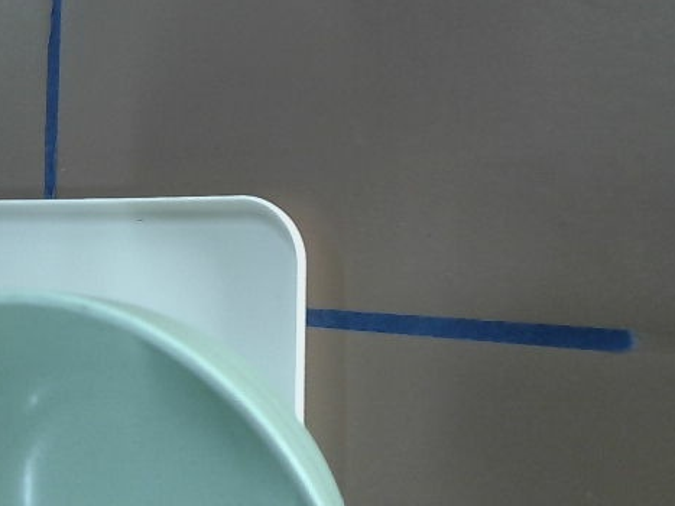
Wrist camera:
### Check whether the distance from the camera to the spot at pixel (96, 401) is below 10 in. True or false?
true

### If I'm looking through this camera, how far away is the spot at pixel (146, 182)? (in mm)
around 381 mm

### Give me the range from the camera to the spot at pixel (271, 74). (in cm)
around 35.4 cm

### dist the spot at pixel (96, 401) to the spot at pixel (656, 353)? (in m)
around 0.227 m

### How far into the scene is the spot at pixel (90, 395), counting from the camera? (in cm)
around 18.3 cm

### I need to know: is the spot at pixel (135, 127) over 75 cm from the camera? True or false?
false

